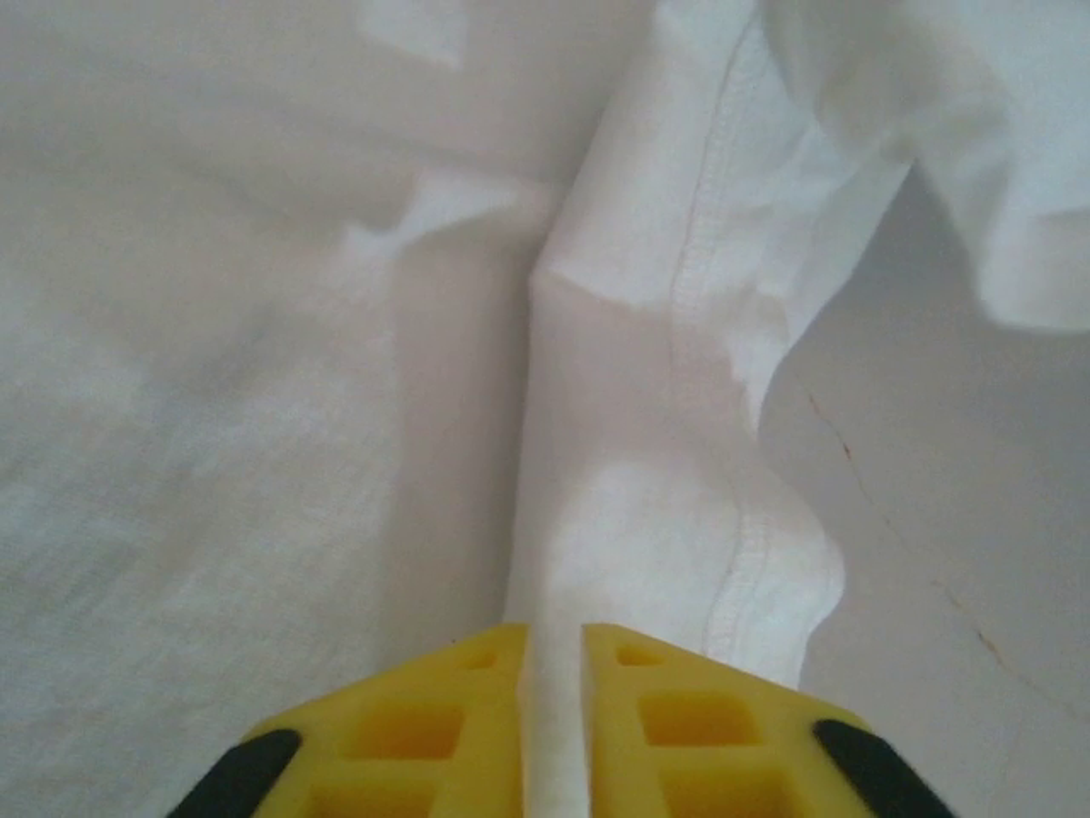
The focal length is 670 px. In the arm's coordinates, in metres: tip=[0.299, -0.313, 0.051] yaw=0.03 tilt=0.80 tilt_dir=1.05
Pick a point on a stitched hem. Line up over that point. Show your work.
Stitched hem: at (695, 256)
Spot straight below the gripper: (530, 649)
Gap right in the picture: about 0.039 m
Gap up in the picture: about 0.073 m
Picture right, in the arm's axes = (cos(yaw), sin(yaw)) = (cos(0.03), sin(0.03)) = (1.000, 0.030)
Picture up, in the arm's axes = (-sin(yaw), cos(yaw)) = (-0.030, 1.000)
Move = gap right * picture right + gap up * picture up = 0.039 * (1.000, 0.030) + 0.073 * (-0.030, 1.000) = (0.037, 0.074) m
New position = tip + move = (0.299, -0.313) + (0.037, 0.074) = (0.336, -0.239) m
Distance to move = sqrt(0.037^2 + 0.074^2) = 0.083 m
Lined up already (within 0.02 m)? 0.083 >= 0.02, so no
